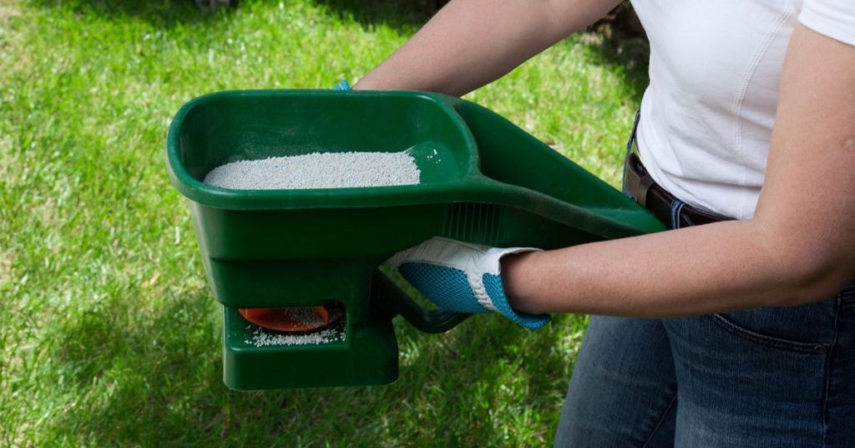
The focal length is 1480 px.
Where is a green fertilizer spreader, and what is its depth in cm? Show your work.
Position in the image: (365, 221)
Endpoints: (198, 238), (645, 211)
Size in pixels = √((645 − 198)² + (238 − 211)²) = 448 px
True size ≈ 36.0 cm
Distance = focal length × true size ÷ size in pixels = 1480 × 36.0 ÷ 448 = 118.9 cm
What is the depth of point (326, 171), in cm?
121.2
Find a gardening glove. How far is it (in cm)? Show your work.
Position in the image: (462, 277)
Endpoints: (399, 252), (548, 315)
Size in pixels = √((548 − 399)² + (315 − 252)²) = 162 px
True size ≈ 12.7 cm
Distance = focal length × true size ÷ size in pixels = 1480 × 12.7 ÷ 162 = 116.0 cm
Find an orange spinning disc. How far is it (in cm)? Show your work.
Position in the image: (287, 318)
Endpoints: (240, 314), (328, 318)
Size in pixels = √((328 − 240)² + (318 − 314)²) = 88 px
True size ≈ 7.3 cm
Distance = focal length × true size ÷ size in pixels = 1480 × 7.3 ÷ 88 = 122.8 cm
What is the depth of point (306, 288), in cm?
114.2
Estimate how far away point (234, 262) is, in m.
1.105
